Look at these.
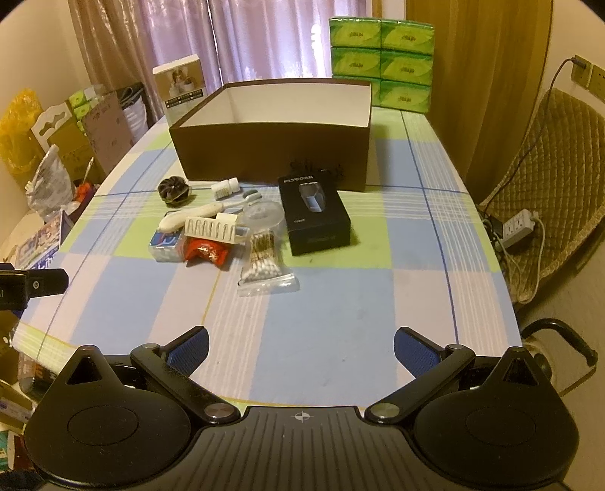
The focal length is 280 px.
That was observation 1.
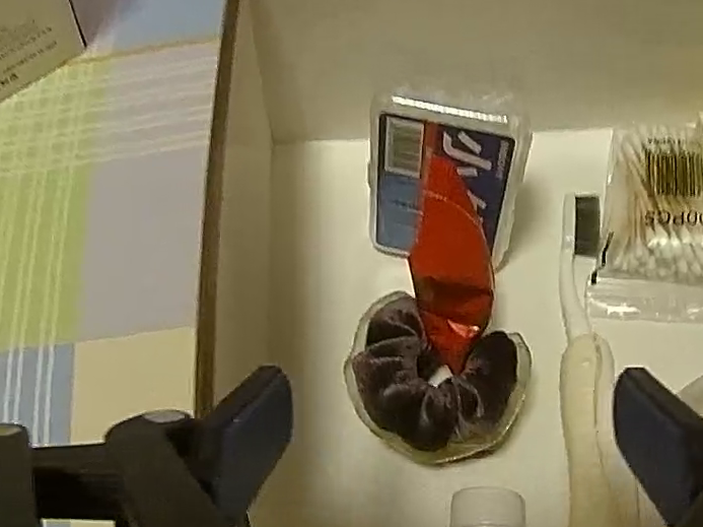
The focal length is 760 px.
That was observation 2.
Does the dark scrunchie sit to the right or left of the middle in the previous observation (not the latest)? left
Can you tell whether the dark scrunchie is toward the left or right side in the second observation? right
